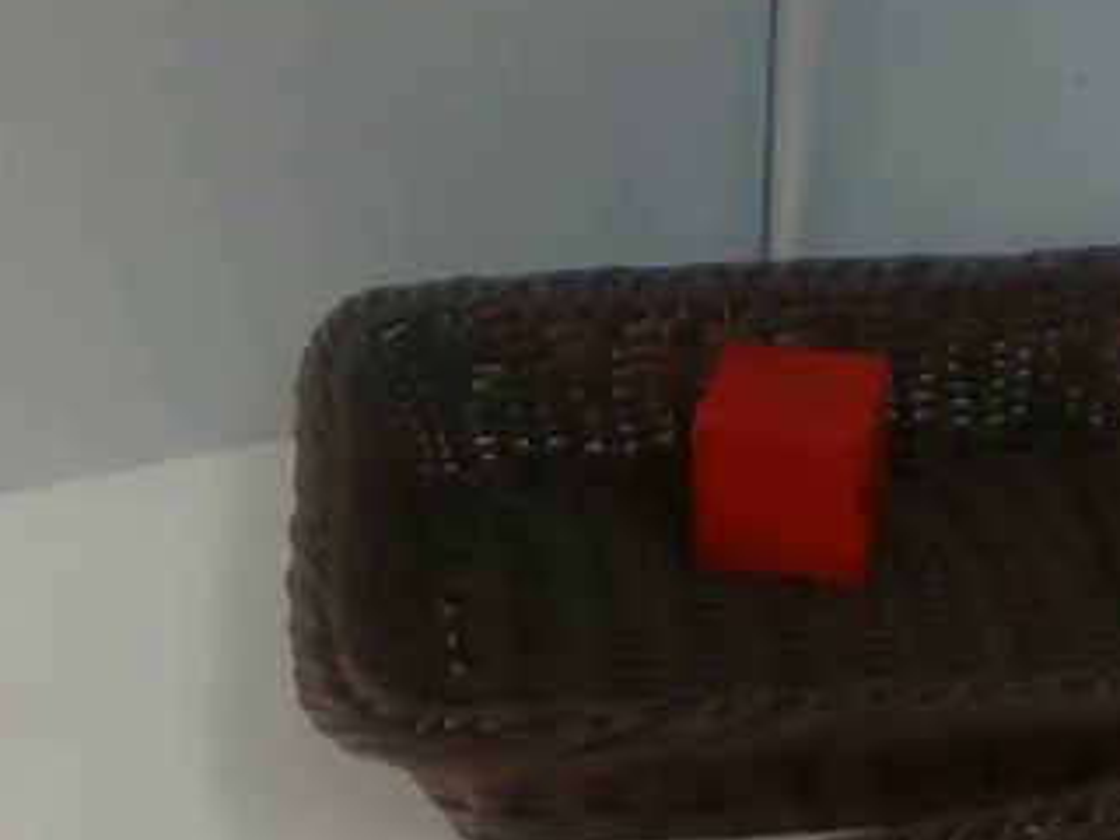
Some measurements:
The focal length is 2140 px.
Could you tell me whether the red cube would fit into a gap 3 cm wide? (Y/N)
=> N
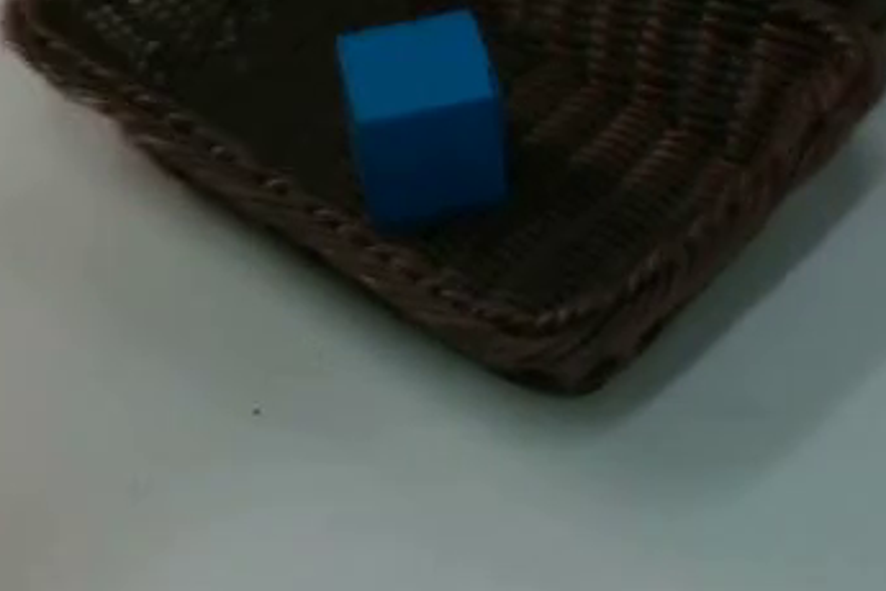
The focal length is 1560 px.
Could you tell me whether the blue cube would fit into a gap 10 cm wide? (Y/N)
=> Y
